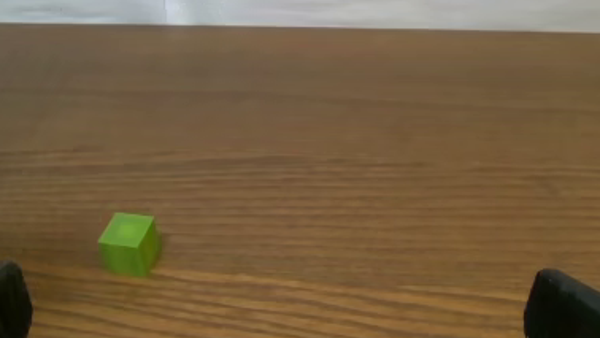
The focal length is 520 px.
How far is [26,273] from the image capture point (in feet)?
1.058

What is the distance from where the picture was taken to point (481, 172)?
0.404 metres

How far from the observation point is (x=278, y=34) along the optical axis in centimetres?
61.3

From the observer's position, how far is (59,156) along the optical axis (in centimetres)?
42.0

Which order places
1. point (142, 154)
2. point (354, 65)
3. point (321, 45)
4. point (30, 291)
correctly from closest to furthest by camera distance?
1. point (30, 291)
2. point (142, 154)
3. point (354, 65)
4. point (321, 45)

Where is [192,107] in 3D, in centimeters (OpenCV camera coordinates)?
(-10.1, -5.8, 48.1)

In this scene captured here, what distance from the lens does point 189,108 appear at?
0.479 metres

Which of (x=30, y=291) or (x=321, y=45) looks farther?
(x=321, y=45)

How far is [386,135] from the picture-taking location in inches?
17.49

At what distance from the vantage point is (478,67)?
0.542 metres

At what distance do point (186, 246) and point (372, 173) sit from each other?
15.1cm

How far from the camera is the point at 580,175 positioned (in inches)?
15.76

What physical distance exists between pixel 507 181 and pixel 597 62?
251 millimetres

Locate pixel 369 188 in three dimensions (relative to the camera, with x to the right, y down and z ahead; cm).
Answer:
(5.0, 1.4, 38.9)

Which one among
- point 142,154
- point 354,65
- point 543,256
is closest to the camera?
point 543,256

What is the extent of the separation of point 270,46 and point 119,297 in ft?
1.176

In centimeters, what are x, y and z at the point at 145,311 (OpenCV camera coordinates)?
(-8.9, 8.2, 29.9)

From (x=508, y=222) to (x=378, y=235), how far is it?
90 mm

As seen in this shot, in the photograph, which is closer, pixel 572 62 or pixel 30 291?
pixel 30 291

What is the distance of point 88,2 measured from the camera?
0.632 metres

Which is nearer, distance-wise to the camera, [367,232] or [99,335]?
[99,335]

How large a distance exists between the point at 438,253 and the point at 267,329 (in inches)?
4.72

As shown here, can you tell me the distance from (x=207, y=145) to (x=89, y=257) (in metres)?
0.138
